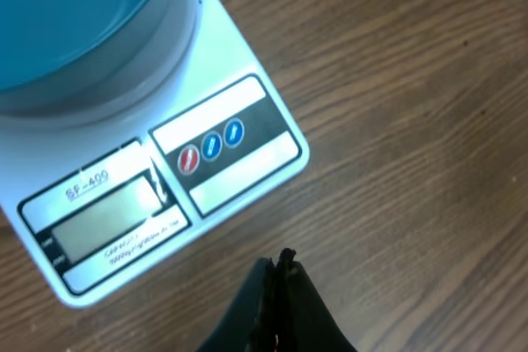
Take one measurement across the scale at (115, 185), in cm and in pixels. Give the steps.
True size ≈ 15.1 cm
Edges: (5, 215), (253, 54)
Size in pixels = √((253 − 5)² + (215 − 54)²) = 296 px
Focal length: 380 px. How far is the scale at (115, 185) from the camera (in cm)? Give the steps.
Distance from the camera = focal length × true size ÷ size in pixels = 380 × 15.1 ÷ 296 = 19.4 cm
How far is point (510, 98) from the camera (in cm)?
26.0
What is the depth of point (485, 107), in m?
0.256
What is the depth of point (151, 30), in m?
0.170
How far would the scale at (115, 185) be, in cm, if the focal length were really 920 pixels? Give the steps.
Distance from the camera = focal length × true size ÷ size in pixels = 920 × 15.1 ÷ 296 = 46.9 cm
